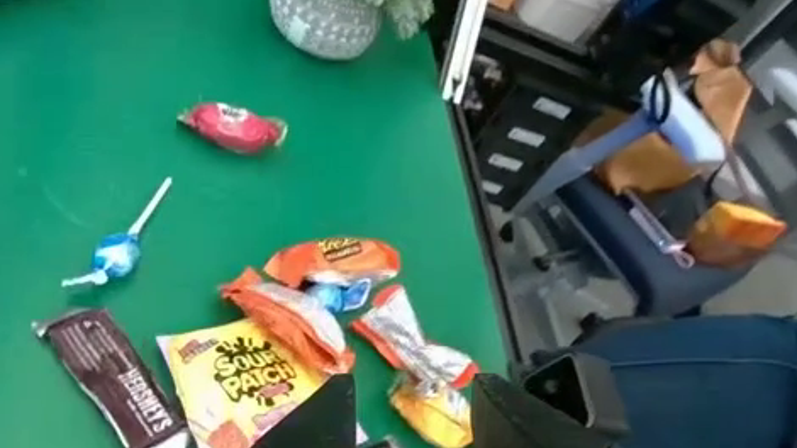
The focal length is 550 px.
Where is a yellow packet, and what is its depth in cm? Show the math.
Location: (234, 380)
Endpoints: (181, 406), (299, 363)
Apparent size = √((299 - 181)² + (406 - 363)²) = 126 px
Real size ≈ 6.1 cm
Distance = focal length · real size / apparent size = 550 · 6.1 / 126 = 26.6 cm
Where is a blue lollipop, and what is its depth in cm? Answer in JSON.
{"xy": [121, 255], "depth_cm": 26.1}
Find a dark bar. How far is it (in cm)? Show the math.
Location: (114, 392)
Endpoints: (94, 401), (145, 367)
Apparent size = √((145 - 94)² + (401 - 367)²) = 61 px
Real size ≈ 2.5 cm
Distance = focal length · real size / apparent size = 550 · 2.5 / 61 = 22.5 cm
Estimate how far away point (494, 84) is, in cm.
61.1
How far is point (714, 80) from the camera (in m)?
1.087
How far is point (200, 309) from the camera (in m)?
0.280
